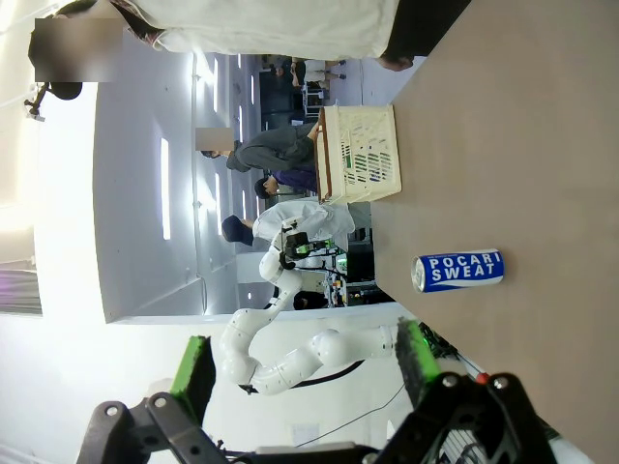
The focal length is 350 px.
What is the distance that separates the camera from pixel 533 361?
1.212 ft

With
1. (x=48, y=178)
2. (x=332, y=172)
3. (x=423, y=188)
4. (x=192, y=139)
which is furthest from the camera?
(x=192, y=139)

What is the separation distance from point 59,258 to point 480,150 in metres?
2.657

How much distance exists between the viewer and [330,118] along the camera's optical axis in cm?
89.4

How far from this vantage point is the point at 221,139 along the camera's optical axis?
2266mm

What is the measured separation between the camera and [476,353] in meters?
0.535

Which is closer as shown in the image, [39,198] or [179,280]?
[39,198]

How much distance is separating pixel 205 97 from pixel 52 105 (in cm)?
273.9

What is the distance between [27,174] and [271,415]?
279.6cm

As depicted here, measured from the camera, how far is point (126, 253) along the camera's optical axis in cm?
252.0

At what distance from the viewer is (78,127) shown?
2.027 metres

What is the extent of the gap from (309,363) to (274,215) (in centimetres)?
119.5

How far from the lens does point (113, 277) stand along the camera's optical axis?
2319 mm

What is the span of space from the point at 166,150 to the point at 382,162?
305.8 cm

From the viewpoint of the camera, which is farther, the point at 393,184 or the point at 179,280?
the point at 179,280

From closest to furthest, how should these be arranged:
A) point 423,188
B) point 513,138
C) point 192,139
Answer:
1. point 513,138
2. point 423,188
3. point 192,139

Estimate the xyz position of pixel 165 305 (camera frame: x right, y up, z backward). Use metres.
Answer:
(-1.395, -0.653, -3.130)

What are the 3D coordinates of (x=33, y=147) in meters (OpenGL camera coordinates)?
(-2.388, 0.791, -2.239)

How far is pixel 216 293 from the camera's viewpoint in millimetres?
4600

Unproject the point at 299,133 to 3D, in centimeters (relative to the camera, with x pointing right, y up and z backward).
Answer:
(-6.2, 65.4, -209.1)

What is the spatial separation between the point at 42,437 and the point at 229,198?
4459 millimetres

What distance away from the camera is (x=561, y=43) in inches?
10.07

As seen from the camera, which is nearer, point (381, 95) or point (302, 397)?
point (302, 397)
